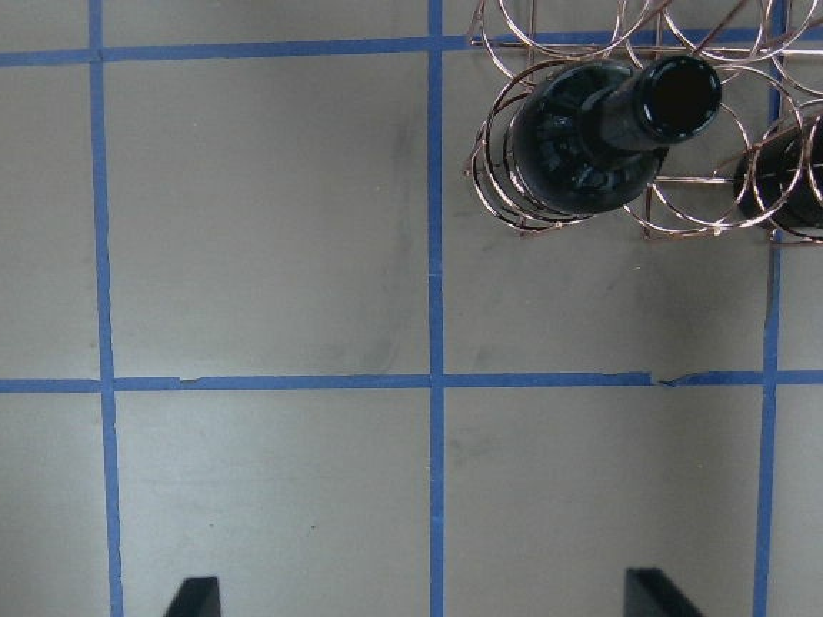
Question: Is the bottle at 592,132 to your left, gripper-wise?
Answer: no

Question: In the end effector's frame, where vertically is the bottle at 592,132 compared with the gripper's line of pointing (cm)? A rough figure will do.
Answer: up: 13 centimetres

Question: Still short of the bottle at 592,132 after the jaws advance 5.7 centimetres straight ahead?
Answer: yes

